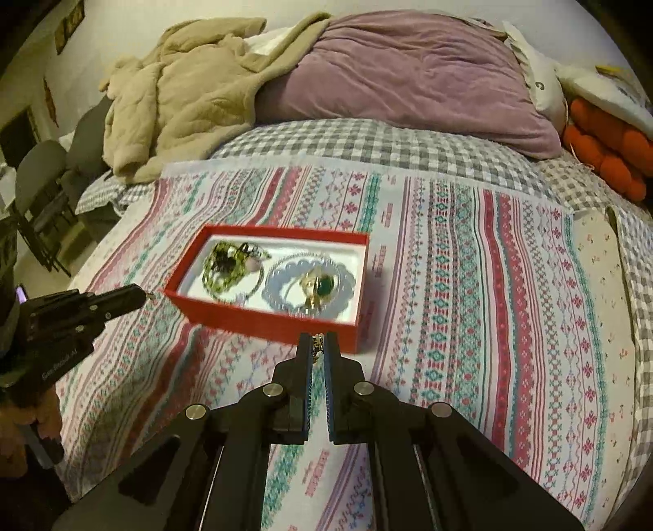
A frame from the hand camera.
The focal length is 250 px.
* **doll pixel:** Not in this picture.
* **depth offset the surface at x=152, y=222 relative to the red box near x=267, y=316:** 22 cm.
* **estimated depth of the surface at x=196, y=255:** 25 cm.
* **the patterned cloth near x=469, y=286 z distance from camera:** 23 cm.
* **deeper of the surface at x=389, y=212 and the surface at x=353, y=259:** The surface at x=389, y=212.
